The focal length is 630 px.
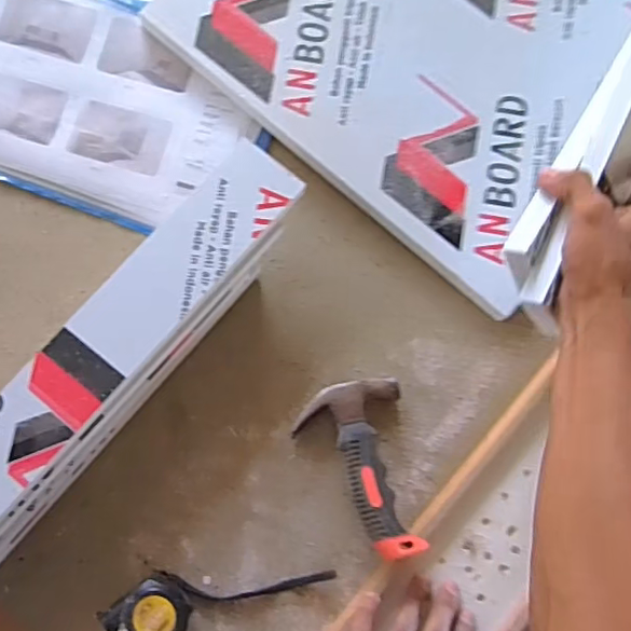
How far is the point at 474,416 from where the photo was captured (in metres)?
0.605

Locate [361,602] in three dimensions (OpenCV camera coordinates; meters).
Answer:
(0.037, 0.238, 0.511)

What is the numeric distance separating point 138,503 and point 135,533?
2.7 cm

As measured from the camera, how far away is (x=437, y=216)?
0.630 m

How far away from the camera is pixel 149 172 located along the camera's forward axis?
620 millimetres

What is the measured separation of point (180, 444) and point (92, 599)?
0.511ft

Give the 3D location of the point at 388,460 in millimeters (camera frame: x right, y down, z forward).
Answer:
(64, 135, 585)

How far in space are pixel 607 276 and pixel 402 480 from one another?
239 millimetres

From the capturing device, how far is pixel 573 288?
0.494 m

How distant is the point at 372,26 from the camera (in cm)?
66.7

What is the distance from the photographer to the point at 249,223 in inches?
21.52

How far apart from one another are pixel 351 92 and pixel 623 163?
24.7 centimetres

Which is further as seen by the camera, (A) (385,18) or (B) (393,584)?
(A) (385,18)

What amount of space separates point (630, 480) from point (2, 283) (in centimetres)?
53.8

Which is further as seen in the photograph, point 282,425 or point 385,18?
point 385,18

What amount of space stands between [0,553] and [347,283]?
0.400 meters

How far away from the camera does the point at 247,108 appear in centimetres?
63.7

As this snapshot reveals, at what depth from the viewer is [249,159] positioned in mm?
564

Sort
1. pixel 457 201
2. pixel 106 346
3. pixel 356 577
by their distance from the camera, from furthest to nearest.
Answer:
pixel 457 201 > pixel 356 577 > pixel 106 346

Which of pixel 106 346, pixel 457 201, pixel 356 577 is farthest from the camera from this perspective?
pixel 457 201

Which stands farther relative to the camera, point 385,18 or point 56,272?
point 385,18

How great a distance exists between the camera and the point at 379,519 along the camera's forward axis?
52.2 centimetres

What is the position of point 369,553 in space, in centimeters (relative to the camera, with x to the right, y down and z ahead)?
(4.6, 21.4, 55.5)
